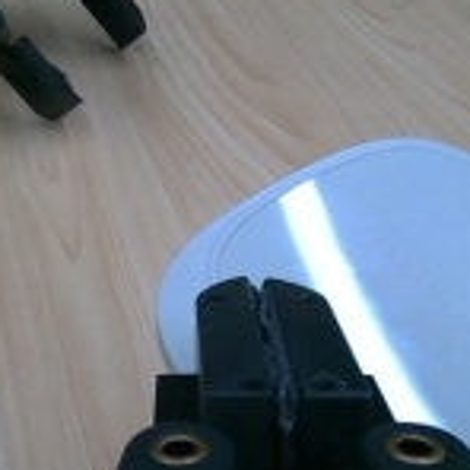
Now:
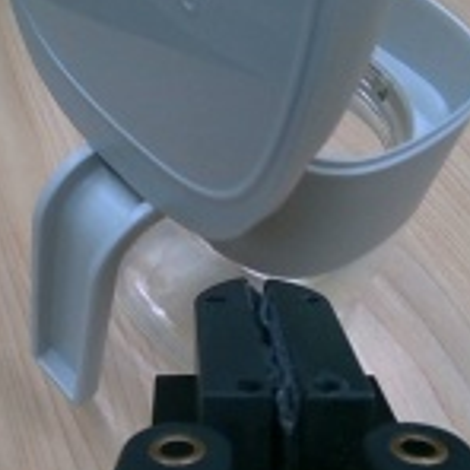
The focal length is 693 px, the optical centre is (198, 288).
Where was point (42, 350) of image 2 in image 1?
out of view
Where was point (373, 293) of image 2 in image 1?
out of view
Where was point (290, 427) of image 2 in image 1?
on the gripper
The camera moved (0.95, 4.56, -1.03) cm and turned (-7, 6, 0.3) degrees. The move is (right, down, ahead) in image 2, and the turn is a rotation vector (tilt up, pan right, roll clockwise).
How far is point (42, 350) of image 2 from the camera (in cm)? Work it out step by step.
In image 1: out of view, so can't triangulate
Depth ≈ 18.8 cm
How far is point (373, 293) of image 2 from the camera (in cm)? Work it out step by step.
In image 1: out of view, so can't triangulate
Depth ≈ 25.3 cm
